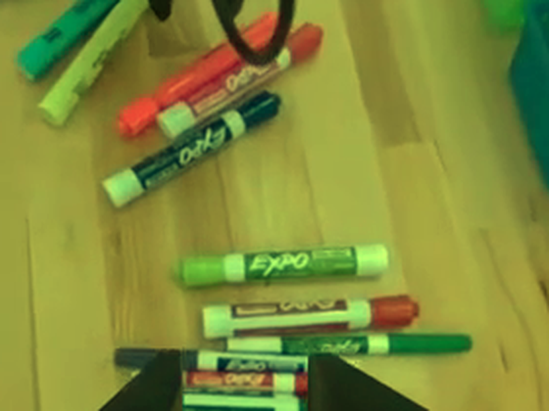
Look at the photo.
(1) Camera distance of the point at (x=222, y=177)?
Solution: The point at (x=222, y=177) sits about 39.7 centimeters away.
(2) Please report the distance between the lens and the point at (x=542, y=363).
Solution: 37.8 centimeters or so.
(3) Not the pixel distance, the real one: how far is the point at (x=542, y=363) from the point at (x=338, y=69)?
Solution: My estimate is 21.7 centimeters.
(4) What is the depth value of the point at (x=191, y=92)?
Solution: Maybe 40.1 centimeters.
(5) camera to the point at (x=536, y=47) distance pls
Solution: Around 38.9 centimeters.
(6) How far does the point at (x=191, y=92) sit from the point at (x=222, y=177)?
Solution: Best guess: 5.6 centimeters.
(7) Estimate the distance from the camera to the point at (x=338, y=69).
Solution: Depth: 43.3 centimeters.
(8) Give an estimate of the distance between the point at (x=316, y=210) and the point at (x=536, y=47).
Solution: I get 15.1 centimeters.
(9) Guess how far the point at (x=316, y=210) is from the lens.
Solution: Roughly 39.7 centimeters.
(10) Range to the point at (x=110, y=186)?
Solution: It's 36.9 centimeters away.
